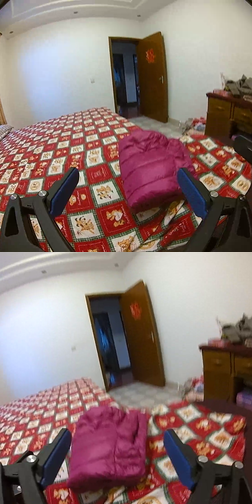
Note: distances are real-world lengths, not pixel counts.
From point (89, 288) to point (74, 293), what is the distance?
0.322 meters

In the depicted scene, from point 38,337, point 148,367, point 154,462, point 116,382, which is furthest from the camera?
point 116,382

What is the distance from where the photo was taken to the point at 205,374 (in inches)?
42.02

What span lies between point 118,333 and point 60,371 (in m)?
2.420

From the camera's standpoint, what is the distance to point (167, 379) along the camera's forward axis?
2.431 m

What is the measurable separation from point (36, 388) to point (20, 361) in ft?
1.930

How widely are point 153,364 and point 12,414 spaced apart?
7.459ft

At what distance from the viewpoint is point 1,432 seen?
56.1cm

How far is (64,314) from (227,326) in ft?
8.180

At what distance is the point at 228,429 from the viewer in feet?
1.051

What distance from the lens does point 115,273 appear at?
2572mm

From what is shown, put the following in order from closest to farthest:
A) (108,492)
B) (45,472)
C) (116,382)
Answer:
(45,472) → (108,492) → (116,382)

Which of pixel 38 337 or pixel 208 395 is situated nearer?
pixel 208 395

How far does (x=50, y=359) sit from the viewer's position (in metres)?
2.230

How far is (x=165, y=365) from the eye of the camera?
2381 millimetres

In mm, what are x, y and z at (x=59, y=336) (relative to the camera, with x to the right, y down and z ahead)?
(-1187, -769, 2264)

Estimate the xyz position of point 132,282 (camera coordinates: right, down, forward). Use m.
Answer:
(0.164, -1.971, 2.393)

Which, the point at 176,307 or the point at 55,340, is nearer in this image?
the point at 176,307

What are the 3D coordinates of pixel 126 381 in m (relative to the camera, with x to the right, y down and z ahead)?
(0.000, 0.082, 3.390)

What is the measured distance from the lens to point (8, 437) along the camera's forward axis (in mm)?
518

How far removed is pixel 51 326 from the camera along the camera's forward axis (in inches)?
85.50

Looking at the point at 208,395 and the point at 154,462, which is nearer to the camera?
the point at 154,462

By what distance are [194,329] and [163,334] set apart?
2.194 feet
